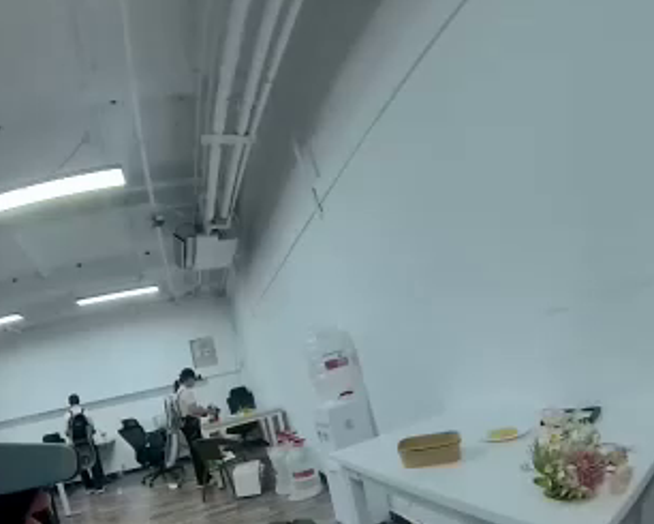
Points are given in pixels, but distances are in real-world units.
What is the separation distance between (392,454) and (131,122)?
3420 millimetres

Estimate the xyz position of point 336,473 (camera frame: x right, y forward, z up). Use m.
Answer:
(0.086, 1.712, -1.291)

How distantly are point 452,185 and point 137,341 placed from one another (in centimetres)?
530.8

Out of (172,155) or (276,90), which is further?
(172,155)

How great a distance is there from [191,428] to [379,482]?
10.836ft

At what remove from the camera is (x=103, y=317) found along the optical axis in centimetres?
473.0

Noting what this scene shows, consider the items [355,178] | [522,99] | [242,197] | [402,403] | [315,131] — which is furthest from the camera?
[242,197]

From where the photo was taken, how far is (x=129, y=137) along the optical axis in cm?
294.4

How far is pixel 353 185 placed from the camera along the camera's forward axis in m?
1.909

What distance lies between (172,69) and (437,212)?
2.395 metres

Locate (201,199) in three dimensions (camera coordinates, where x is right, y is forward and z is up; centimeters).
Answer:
(-127.9, 332.9, 68.9)

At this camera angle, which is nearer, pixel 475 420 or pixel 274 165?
pixel 475 420

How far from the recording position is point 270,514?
2.037 meters

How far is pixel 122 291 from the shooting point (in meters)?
4.202

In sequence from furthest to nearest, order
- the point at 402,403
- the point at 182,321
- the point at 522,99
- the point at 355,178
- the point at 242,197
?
the point at 182,321 → the point at 242,197 → the point at 355,178 → the point at 402,403 → the point at 522,99

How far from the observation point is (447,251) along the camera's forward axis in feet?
4.308

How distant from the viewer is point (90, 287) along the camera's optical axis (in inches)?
170.23

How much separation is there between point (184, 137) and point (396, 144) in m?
2.574

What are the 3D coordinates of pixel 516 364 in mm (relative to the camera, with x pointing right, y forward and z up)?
(671, 1023, -321)

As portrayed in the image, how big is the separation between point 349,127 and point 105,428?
17.905 ft

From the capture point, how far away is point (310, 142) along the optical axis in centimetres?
234.2

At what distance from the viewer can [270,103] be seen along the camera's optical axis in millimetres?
2956
